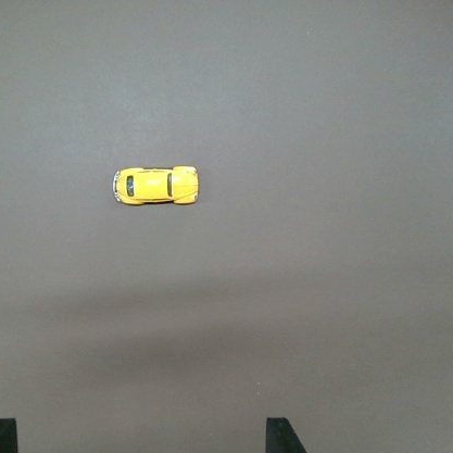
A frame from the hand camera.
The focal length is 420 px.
Viewed through the wrist-mounted camera, the yellow beetle car at (138, 185) is displaced vertically from the gripper's boresight by 130 mm up.
The horizontal offset in the image from the tool tip to the yellow beetle car at (138, 185) is 29 mm left.
The remaining forward travel before the fingers are even with the yellow beetle car at (138, 185) is 378 mm.
